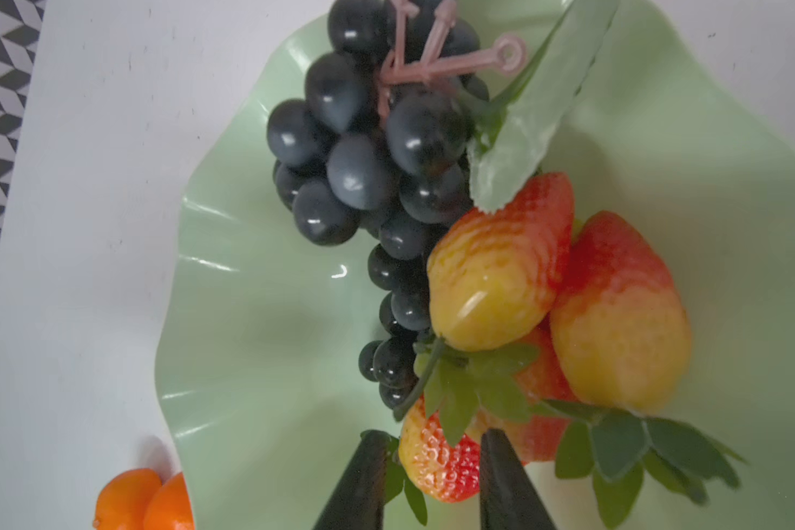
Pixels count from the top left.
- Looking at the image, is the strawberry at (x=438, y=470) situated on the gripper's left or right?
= right
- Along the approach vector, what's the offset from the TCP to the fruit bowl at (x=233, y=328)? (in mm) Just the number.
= 77
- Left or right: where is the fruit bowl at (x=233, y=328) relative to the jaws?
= left
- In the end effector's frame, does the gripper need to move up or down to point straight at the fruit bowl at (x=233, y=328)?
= down
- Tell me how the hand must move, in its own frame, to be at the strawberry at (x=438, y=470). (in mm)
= right: 10, down: 37, forward: 18
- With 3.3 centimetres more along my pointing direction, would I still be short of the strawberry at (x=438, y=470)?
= no
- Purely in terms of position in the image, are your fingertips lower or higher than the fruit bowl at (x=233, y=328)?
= lower
